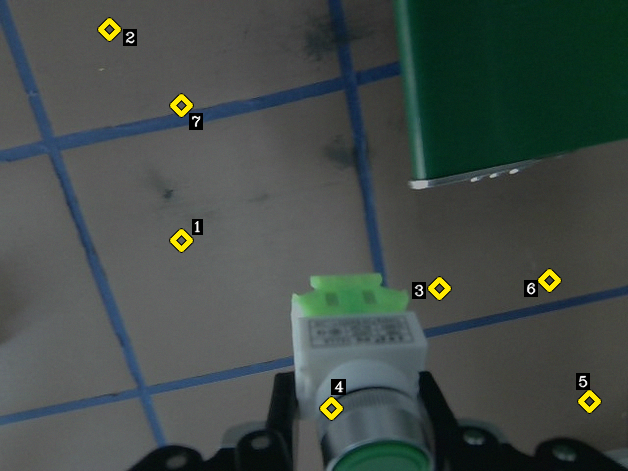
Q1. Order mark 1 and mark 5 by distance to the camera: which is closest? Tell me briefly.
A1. Mark 1.

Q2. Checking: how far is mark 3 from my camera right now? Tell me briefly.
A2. Estimated at 16.5 inches.

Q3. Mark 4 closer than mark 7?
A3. Yes.

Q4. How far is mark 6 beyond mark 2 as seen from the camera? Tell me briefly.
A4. by 3.2 inches

